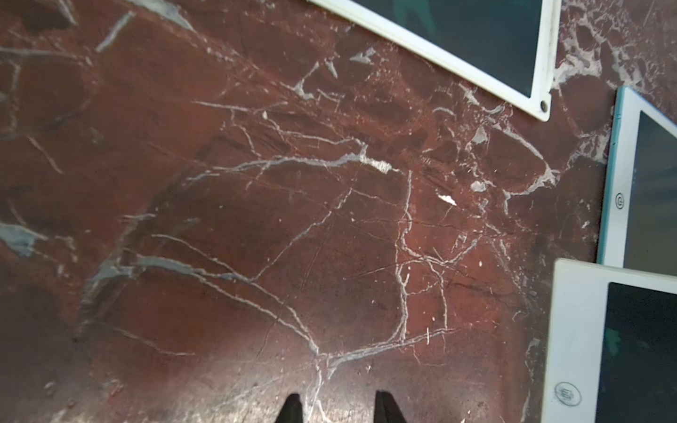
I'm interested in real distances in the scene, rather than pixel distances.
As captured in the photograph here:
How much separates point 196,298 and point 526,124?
0.785ft

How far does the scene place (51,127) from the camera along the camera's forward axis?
0.123 meters

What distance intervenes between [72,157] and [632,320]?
269 mm

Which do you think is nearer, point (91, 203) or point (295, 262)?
point (91, 203)

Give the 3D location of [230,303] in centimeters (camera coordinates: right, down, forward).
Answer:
(-5.0, 4.0, 14.4)

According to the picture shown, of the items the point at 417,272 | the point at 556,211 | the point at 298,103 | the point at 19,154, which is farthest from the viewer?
the point at 556,211

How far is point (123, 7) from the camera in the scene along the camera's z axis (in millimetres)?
135

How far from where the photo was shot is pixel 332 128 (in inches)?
6.71

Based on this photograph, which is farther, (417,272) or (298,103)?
(417,272)

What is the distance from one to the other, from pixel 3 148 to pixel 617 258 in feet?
1.276

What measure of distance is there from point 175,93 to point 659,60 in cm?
43.3

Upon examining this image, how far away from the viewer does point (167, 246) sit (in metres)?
0.135

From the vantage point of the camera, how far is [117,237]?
128 mm

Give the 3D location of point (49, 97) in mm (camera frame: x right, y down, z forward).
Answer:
(-111, -41, 123)

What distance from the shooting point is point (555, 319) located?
17.6 centimetres

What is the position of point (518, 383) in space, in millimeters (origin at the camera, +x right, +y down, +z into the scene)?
(125, 112, 215)

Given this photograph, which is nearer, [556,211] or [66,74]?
[66,74]

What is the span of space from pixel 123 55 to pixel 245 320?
11.8 centimetres

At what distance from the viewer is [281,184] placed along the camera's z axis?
157 mm

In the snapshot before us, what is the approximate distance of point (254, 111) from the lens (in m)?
0.154

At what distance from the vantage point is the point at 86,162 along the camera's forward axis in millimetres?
126

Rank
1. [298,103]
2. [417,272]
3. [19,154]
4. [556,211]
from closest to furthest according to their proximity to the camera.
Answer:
[19,154]
[298,103]
[417,272]
[556,211]

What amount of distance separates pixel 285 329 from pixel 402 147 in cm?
11.5
